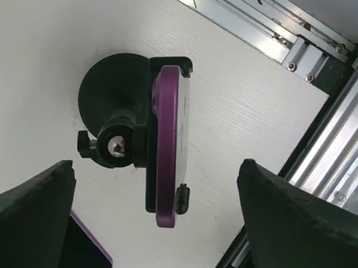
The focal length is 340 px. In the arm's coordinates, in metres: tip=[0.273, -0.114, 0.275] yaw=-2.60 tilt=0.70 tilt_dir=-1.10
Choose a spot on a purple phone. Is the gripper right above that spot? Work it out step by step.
Purple phone: at (169, 147)
Spot straight below the gripper: (156, 165)
Gap right in the image ≈ 0.005 m
Gap up in the image ≈ 0.011 m
Image right, in the arm's axes = (cos(yaw), sin(yaw)) = (cos(-2.60), sin(-2.60)) = (-0.857, -0.516)
Image up, in the arm's axes = (-sin(yaw), cos(yaw)) = (0.516, -0.857)
Move = gap right × image right + gap up × image up = 0.005 × (-0.857, -0.516) + 0.011 × (0.516, -0.857) = (0.001, -0.012) m
New position = tip + move = (0.273, -0.114) + (0.001, -0.012) = (0.274, -0.126) m
Length of the move = √(0.001² + (-0.012)²) = 0.012 m
Lined up (within 0.02 m)? 0.012 < 0.02, so yes
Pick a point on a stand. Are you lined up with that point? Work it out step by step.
Stand: at (111, 96)
Spot straight below the gripper: (156, 165)
Gap right in the image ≈ -0.039 m
Gap up in the image ≈ 0.008 m
Image right, in the arm's axes = (cos(yaw), sin(yaw)) = (cos(-2.60), sin(-2.60)) = (-0.857, -0.516)
Image up, in the arm's axes = (-sin(yaw), cos(yaw)) = (0.516, -0.857)
Move = gap right × image right + gap up × image up = -0.039 × (-0.857, -0.516) + 0.008 × (0.516, -0.857) = (0.038, 0.013) m
New position = tip + move = (0.273, -0.114) + (0.038, 0.013) = (0.311, -0.101) m
Length of the move = √(0.038² + 0.013²) = 0.040 m
Lined up (within 0.02 m)? 0.040 ≥ 0.02, so no
